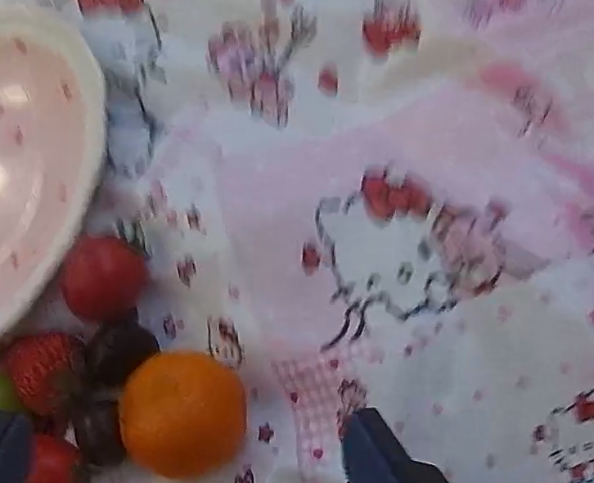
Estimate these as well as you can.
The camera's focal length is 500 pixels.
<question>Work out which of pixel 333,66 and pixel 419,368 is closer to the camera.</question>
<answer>Pixel 419,368.</answer>
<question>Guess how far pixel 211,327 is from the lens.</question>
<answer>Roughly 17.7 centimeters.</answer>
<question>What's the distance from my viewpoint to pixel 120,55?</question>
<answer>Roughly 21.9 centimeters.</answer>
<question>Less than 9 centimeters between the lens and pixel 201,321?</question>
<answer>No.</answer>
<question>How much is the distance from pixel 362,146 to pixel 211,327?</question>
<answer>Roughly 8.7 centimeters.</answer>
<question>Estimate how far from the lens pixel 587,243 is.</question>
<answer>Roughly 15.5 centimeters.</answer>
